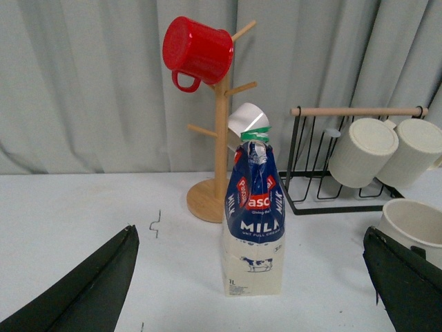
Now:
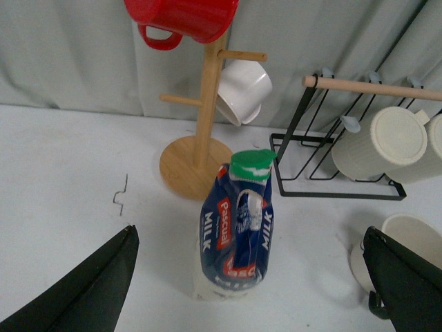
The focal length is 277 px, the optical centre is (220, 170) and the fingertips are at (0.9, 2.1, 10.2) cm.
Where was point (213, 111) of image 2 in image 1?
[226, 141]
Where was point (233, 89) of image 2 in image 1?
[240, 125]
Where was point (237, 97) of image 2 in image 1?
[243, 130]
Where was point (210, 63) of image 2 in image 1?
[220, 101]
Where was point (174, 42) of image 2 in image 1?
[195, 87]
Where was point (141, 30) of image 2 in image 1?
[174, 78]
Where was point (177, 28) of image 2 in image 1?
[197, 73]
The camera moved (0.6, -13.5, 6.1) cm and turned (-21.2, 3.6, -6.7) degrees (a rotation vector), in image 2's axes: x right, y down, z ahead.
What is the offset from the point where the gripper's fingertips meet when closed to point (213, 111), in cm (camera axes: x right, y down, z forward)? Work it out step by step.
Same point in image 1: (226, 141)
Lens distortion: small
With the camera's turn undone = (226, 141) rotated by (21.2, -3.6, 6.7) degrees = (218, 28)
Disparity in y = 28 - 111 = -83 px
Pixels from centre = 28 - 170 = -142 px
Depth = (focal length * move down - pixels from centre * move ahead) / disparity = (277 * (-13.5) - (-142) * 6.1) / (-83) = (-3739.5 - (-866.2)) / (-83) = -2873.3 / (-83) = 34.6 cm
Right of the camera = (x - centre x) * depth / focal length = (213 - 220) * 34.6 / 277 = -0.9 cm
Down from the camera = (y - centre y) * depth / focal length = (111 - 170) * 34.6 / 277 = -7.4 cm
From the fingertips = (right, down, depth) - fingertips = (-0.9, -7.4, 34.6) - (0.9, 2.1, 10.2) = (-1.8, -9.5, 24.4) cm
Would the fingertips close on that exact spot? no
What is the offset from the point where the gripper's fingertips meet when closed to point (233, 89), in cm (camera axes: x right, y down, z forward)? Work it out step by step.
Same point in image 1: (240, 125)
Lens distortion: small
With the camera's turn undone = (240, 125) rotated by (21.2, -3.6, 6.7) degrees = (236, 10)
Disparity in y = 10 - 89 = -79 px
Pixels from centre = 10 - 170 = -160 px
Depth = (focal length * move down - pixels from centre * move ahead) / disparity = (277 * (-13.5) - (-160) * 6.1) / (-79) = (-3739.5 - (-976)) / (-79) = -2763.5 / (-79) = 35.0 cm
Right of the camera = (x - centre x) * depth / focal length = (233 - 220) * 35.0 / 277 = 1.6 cm
Down from the camera = (y - centre y) * depth / focal length = (89 - 170) * 35.0 / 277 = -10.2 cm
From the fingertips = (right, down, depth) - fingertips = (1.6, -10.2, 35.0) - (0.9, 2.1, 10.2) = (0.7, -12.3, 24.8) cm
Would the fingertips close on that exact spot? no
